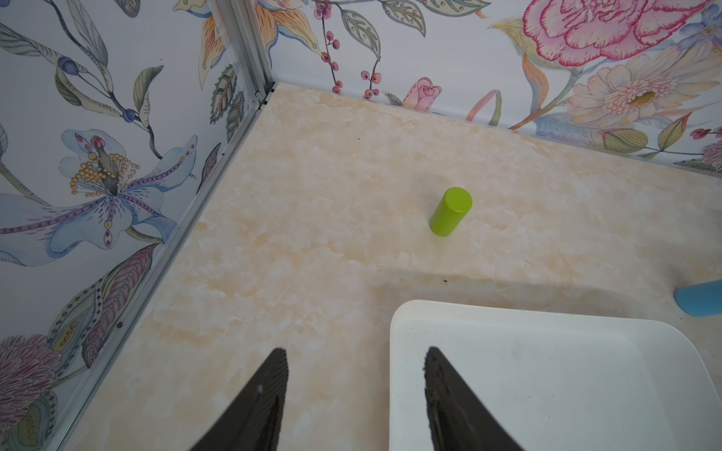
From the wrist camera's view, if the gripper slides left, is it moving away from or toward the small green cylinder at (455, 205)? Away from.
Which way should the white plastic tray at (580, 382) slide to get farther from the centre of the photo, right or left? Right.
